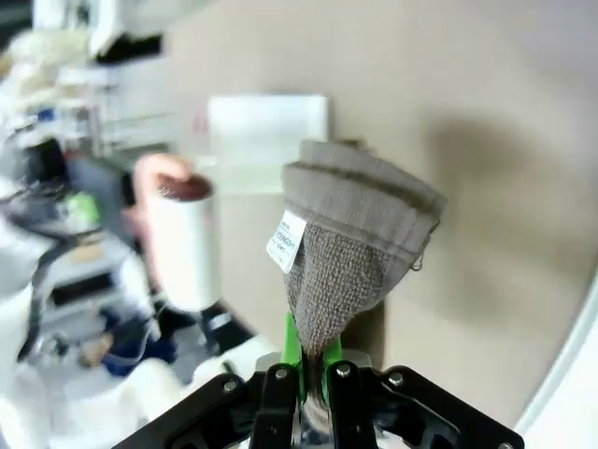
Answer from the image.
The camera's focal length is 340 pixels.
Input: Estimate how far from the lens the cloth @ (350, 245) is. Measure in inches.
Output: About 4.6 in
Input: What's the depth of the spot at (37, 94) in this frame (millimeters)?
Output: About 2624 mm
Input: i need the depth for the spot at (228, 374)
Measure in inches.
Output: About 3.9 in
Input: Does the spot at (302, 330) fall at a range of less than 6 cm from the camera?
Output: No
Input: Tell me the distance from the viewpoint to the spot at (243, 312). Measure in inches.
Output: About 25.8 in
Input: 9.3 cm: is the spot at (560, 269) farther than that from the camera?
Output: Yes
